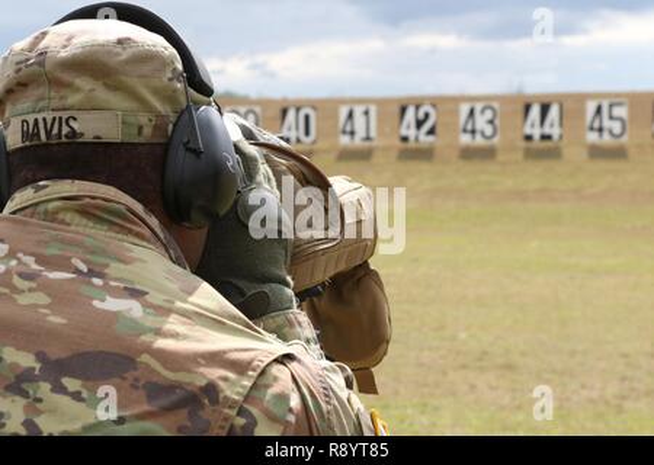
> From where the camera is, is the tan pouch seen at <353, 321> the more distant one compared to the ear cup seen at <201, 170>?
Yes
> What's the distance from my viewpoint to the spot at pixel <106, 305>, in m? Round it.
1.5 meters
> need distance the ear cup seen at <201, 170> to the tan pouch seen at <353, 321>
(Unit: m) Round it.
0.5 meters
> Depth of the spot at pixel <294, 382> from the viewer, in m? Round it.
1.5 meters
